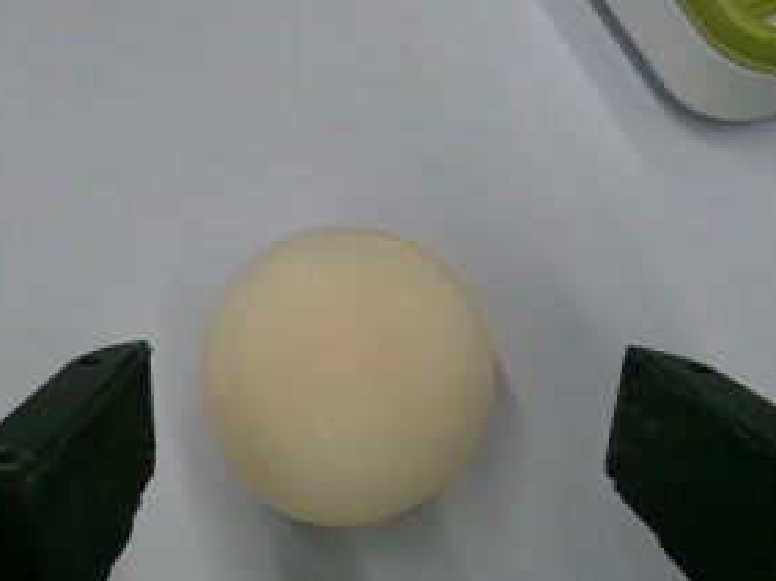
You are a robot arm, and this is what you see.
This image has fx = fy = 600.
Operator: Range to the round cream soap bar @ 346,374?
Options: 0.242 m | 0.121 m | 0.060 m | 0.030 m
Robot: 0.121 m
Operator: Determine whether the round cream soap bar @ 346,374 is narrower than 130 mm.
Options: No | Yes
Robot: Yes
